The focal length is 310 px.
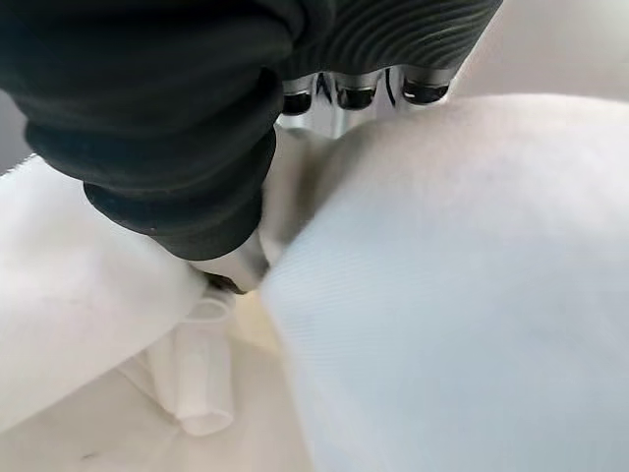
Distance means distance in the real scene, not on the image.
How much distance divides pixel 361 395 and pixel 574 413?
0.151 ft

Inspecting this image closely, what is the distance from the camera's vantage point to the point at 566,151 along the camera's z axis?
75 mm

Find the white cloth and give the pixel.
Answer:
(462,295)

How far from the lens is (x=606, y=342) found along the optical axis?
0.211ft

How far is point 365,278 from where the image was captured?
83 mm

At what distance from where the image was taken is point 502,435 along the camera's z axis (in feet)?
0.228

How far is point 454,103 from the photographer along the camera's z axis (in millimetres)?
86

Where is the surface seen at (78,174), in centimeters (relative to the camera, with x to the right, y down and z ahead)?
(-4.8, -1.7, 6.7)

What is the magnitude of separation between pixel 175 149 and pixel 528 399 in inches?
3.62

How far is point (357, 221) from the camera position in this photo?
0.087 meters

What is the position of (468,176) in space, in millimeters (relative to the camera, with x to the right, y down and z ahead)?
(42, -19, 79)

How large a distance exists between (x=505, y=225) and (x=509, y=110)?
0.032m

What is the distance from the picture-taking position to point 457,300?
0.076 meters

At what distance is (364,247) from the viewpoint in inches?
3.32

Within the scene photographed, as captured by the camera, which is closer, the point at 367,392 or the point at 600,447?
the point at 600,447

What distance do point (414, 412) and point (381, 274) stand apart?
0.035 m
